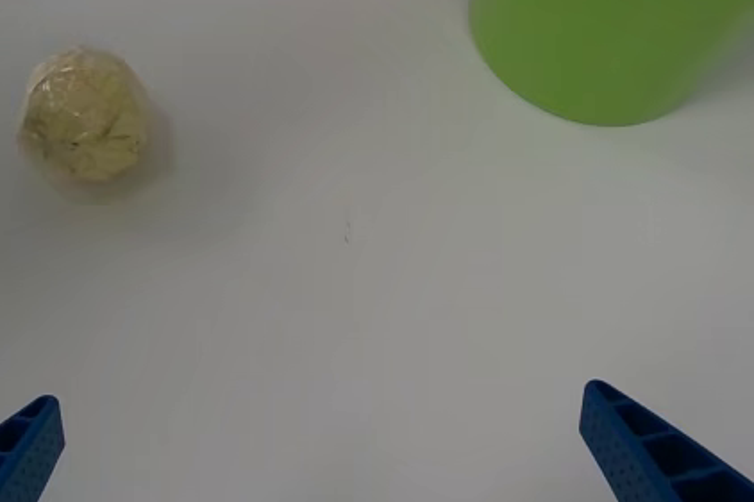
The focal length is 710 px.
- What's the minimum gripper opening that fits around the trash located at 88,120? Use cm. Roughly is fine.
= 6
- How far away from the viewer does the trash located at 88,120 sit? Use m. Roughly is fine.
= 0.33
